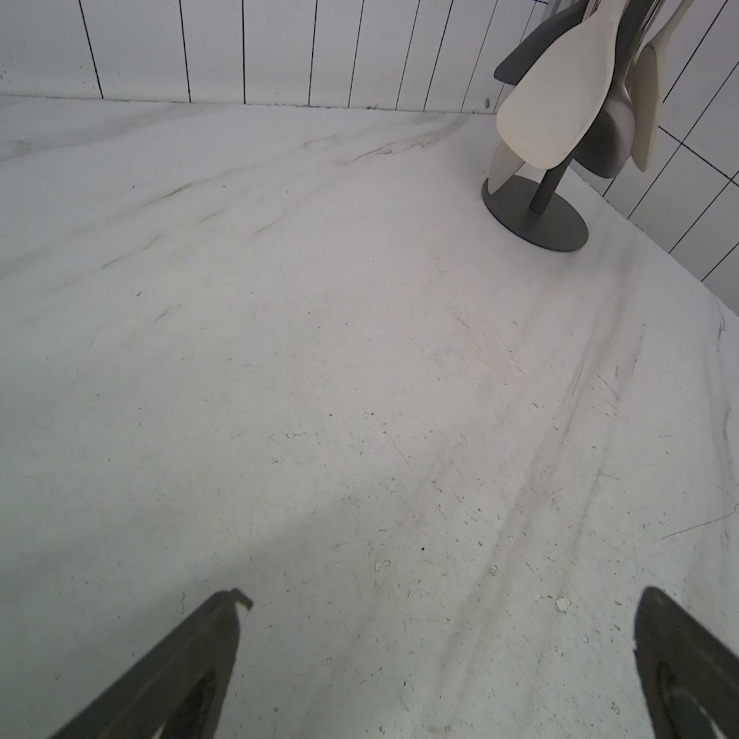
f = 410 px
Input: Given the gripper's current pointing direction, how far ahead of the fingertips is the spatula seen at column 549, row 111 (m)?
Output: 0.384
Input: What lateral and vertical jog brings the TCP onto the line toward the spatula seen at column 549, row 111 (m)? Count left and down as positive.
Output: -0.120, -0.115
